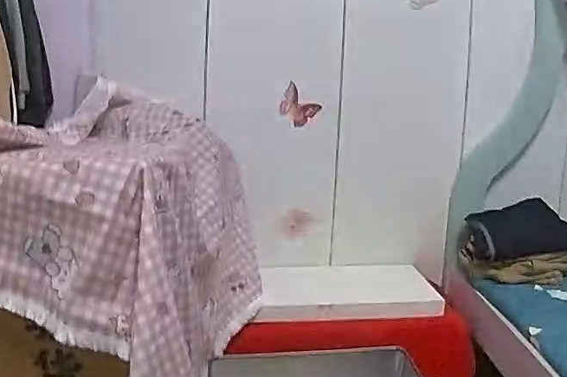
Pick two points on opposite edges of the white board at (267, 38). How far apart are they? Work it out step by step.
True size ≈ 39.6 cm
Edges: (208, 36), (342, 41)
Size in pixels = √((342 - 208)² + (41 - 36)²) = 134 px
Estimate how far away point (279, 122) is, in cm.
158.3
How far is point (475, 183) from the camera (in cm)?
163.5
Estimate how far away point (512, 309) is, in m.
1.291
